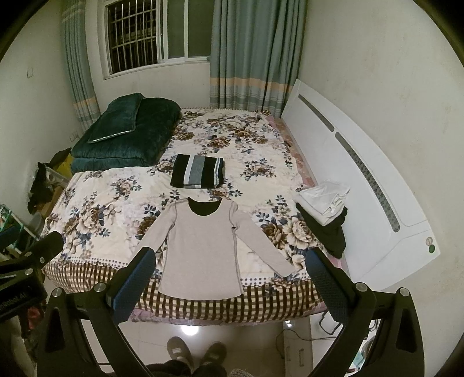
Prompt: Is the left half of the image free of the part of the pillow @ (116,121)?
Response: no

Prompt: Which vertical edge of the frame is not the closest one to the pillow @ (116,121), left or right?
Response: right

